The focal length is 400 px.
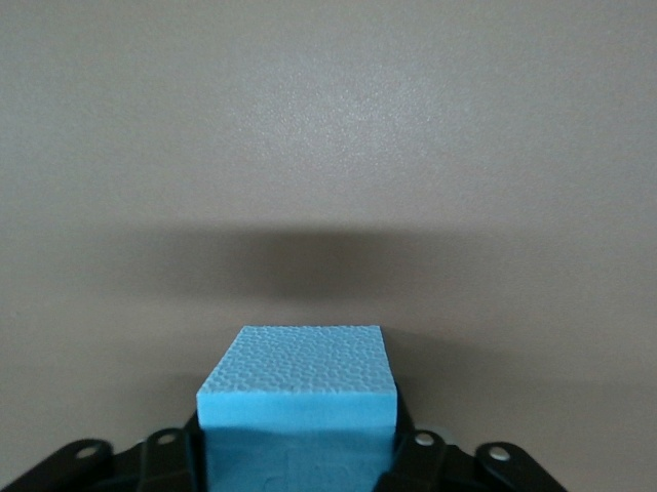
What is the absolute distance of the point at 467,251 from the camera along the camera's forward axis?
0.157 metres

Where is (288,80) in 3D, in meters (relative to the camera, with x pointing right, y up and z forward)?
(-0.016, 0.064, 0.148)

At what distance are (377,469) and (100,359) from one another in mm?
123

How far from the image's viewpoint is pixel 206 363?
16.7 centimetres

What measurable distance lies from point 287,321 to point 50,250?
3.96 inches

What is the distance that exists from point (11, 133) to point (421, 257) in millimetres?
167

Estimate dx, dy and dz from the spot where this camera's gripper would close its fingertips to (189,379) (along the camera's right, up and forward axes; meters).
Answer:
(-0.050, 0.007, 0.004)

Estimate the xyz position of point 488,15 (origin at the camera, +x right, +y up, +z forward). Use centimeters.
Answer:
(5.7, 8.5, 14.3)

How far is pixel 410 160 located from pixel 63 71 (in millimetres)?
136

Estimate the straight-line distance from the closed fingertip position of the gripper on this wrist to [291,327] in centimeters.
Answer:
3.1

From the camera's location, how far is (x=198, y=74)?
0.487 ft

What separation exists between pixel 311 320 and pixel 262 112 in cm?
8.4

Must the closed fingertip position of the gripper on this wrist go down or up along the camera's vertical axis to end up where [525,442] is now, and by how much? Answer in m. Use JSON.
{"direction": "down", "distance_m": 0.021}

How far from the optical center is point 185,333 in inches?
6.49

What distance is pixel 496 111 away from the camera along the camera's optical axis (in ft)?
0.488

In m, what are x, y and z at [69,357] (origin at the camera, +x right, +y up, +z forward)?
(-0.111, -0.045, 0.167)

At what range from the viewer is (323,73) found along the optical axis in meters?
0.148

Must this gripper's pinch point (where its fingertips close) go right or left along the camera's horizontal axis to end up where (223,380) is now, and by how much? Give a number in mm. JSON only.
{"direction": "left", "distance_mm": 23}

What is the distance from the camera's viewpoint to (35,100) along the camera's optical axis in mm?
151

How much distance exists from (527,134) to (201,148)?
0.408 ft

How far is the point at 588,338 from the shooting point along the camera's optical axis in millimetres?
162

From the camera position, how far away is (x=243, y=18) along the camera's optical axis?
0.476ft
